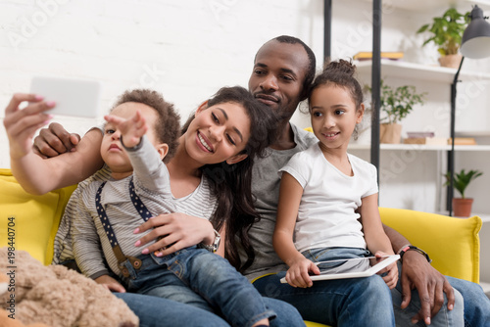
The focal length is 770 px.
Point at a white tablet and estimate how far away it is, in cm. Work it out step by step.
Location: (352, 267)
Opposite edges: (280, 280), (399, 257)
Size in the image = sqrt((399 - 280)^2 + (280 - 257)^2) = 121 px
True size ≈ 26.7 cm
Depth = focal length * true size / size in the image = 770 * 26.7 / 121 = 169.9 cm
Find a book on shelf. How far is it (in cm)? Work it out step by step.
Location: (383, 55)
Opposite edges: (352, 57), (402, 55)
Size in the image = sqrt((402 - 352)^2 + (57 - 55)^2) = 50 px
True size ≈ 18.4 cm
Depth = focal length * true size / size in the image = 770 * 18.4 / 50 = 283.4 cm
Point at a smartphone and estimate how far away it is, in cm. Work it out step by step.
Location: (69, 95)
Opposite edges: (30, 83), (98, 104)
Size in the image = sqrt((98 - 30)^2 + (104 - 83)^2) = 71 px
True size ≈ 12.3 cm
Depth = focal length * true size / size in the image = 770 * 12.3 / 71 = 133.4 cm
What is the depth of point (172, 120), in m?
1.65
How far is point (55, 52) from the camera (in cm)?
233.6
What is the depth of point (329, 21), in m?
2.90
